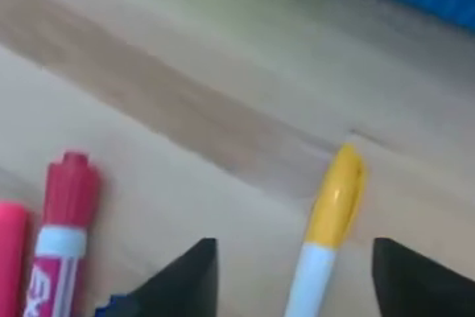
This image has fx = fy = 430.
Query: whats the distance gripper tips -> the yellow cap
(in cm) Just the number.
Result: 5.0
